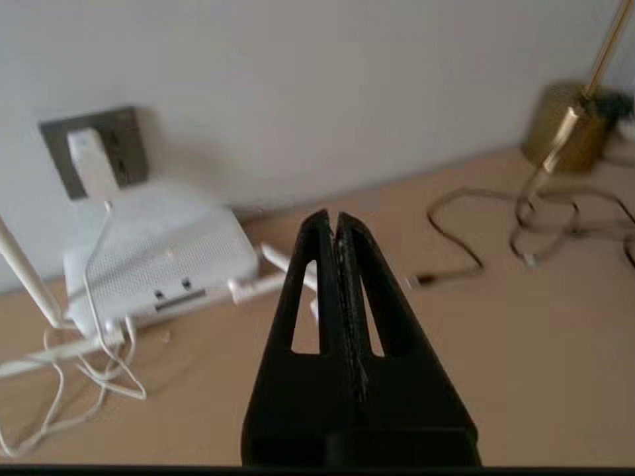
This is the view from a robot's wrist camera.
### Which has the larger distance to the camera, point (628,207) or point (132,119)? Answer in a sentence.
Between point (628,207) and point (132,119), the more distant from the lens is point (628,207).

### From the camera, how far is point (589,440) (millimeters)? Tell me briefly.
The photo places point (589,440) at a depth of 388 mm.

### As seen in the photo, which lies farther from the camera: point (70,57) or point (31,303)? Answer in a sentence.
Of point (70,57) and point (31,303), the one sitting further away is point (31,303).

